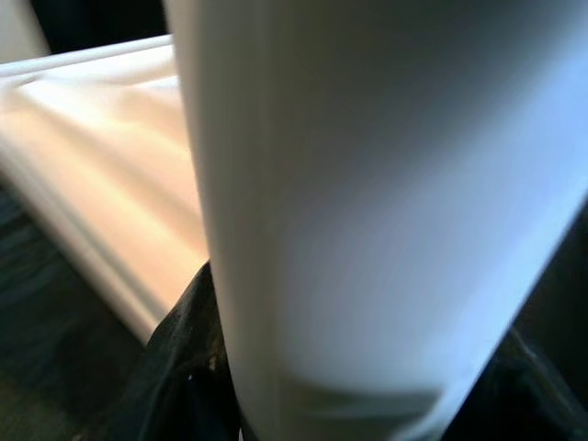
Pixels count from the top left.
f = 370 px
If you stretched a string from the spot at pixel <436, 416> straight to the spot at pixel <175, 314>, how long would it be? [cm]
4.7
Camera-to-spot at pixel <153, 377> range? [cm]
5.7
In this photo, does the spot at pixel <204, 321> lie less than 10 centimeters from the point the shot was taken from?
Yes
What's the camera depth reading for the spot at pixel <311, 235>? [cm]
4.8
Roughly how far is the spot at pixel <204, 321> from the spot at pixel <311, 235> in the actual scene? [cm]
2.9
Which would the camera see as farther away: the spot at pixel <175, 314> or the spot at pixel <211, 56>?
spot at pixel <175, 314>
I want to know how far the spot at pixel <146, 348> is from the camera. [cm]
6.1
